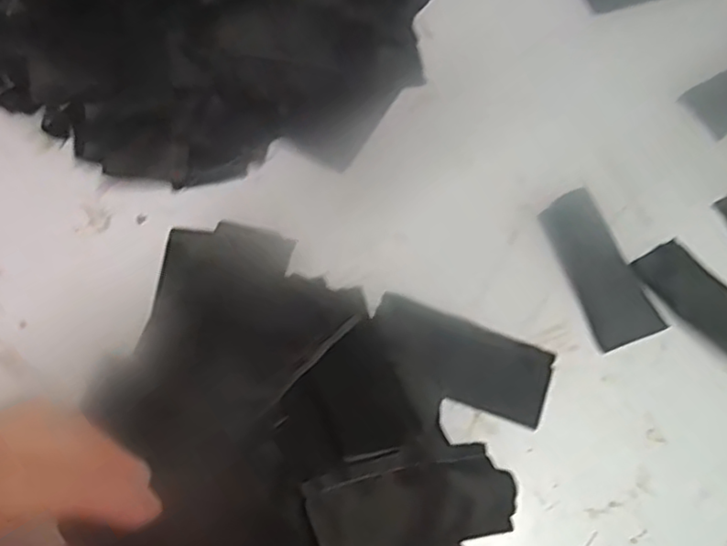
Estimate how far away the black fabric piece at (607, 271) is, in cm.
43.4
